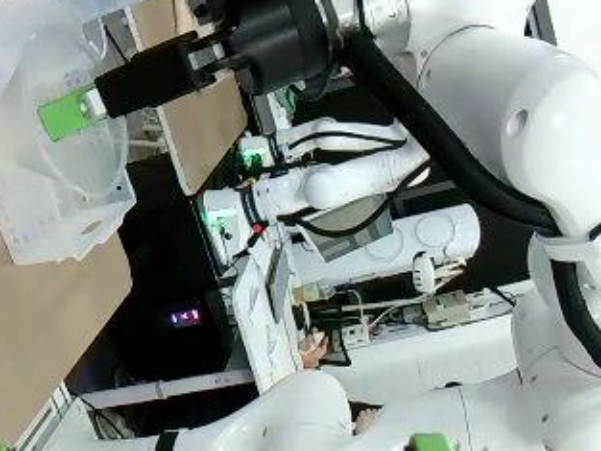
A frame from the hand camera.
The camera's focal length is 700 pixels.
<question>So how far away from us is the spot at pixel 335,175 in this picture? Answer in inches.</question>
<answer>Approx. 74.7 in.</answer>
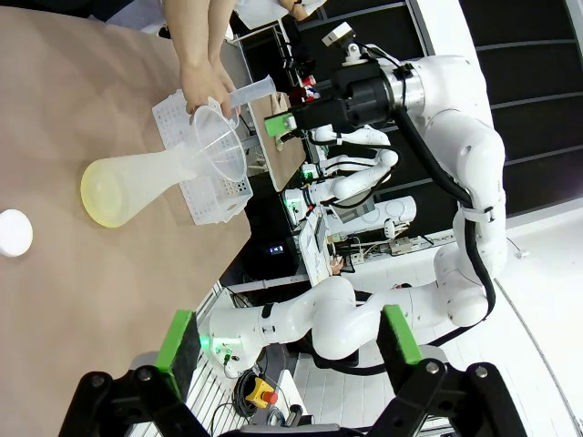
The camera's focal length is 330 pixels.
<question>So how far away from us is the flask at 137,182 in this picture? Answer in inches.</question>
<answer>Approx. 15.4 in.</answer>
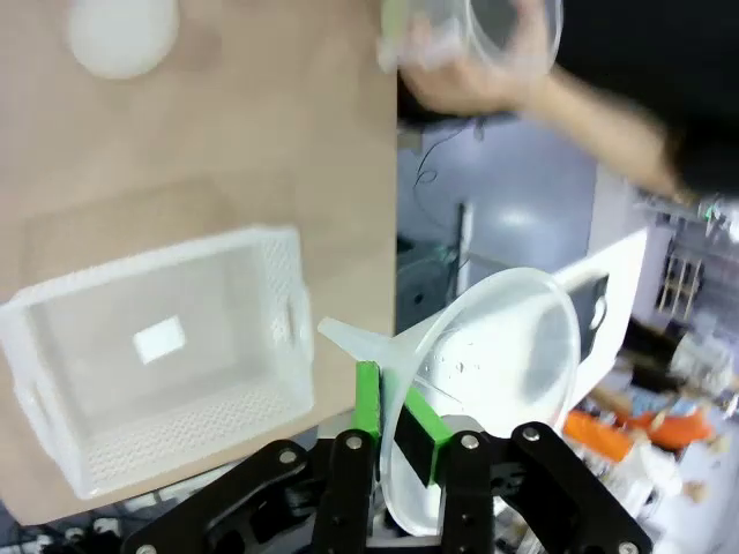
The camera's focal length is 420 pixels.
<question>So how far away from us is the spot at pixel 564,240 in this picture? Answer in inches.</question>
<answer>Approx. 110.7 in.</answer>
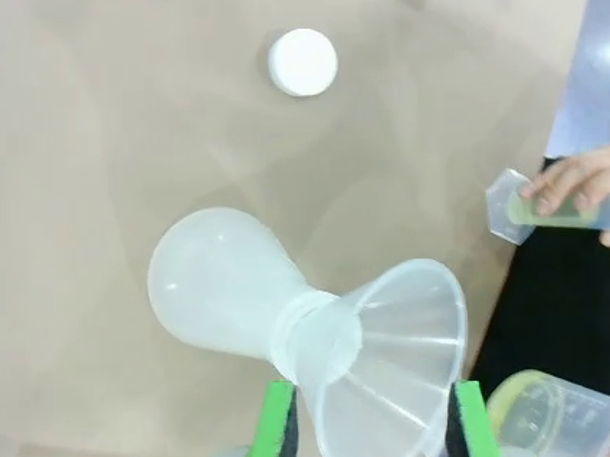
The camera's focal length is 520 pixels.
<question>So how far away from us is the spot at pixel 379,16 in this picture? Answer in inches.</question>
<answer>Approx. 16.9 in.</answer>
